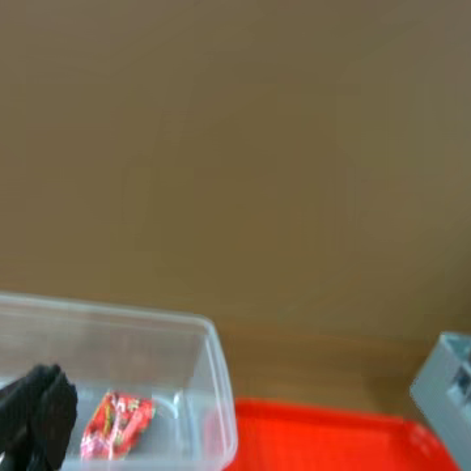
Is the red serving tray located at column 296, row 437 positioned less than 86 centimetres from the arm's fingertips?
Yes.
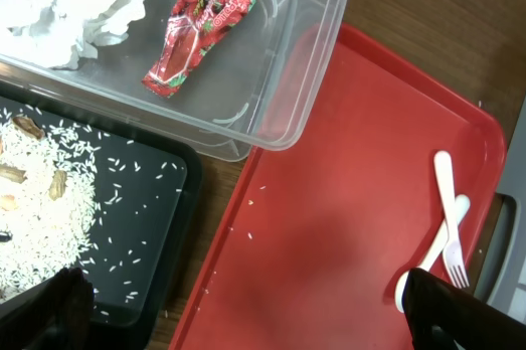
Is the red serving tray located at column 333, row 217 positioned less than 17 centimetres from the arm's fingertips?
No.
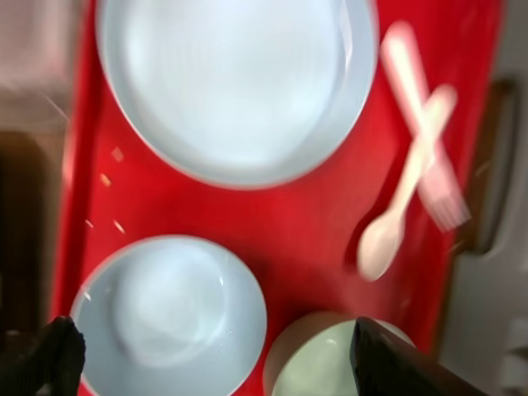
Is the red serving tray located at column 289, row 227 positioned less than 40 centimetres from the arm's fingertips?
Yes.
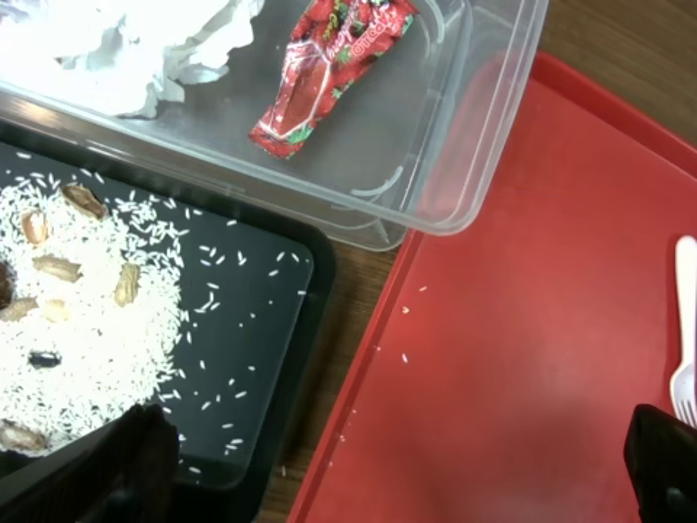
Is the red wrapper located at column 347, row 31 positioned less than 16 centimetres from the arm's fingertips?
No.
